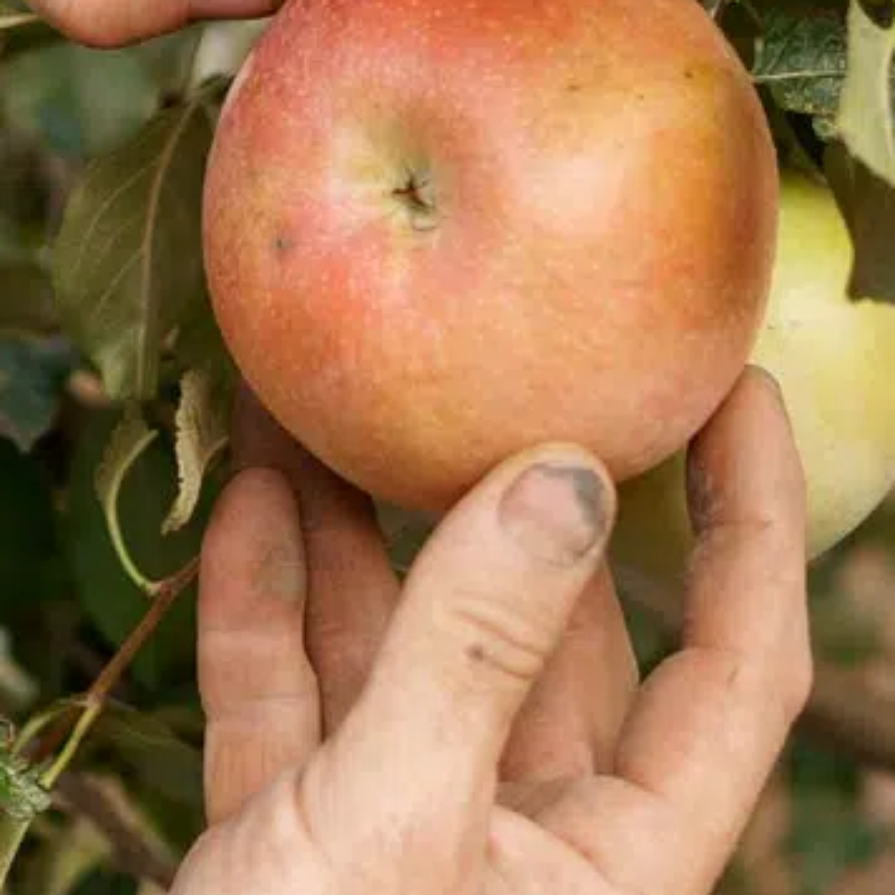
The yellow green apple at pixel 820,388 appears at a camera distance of 54.1cm.
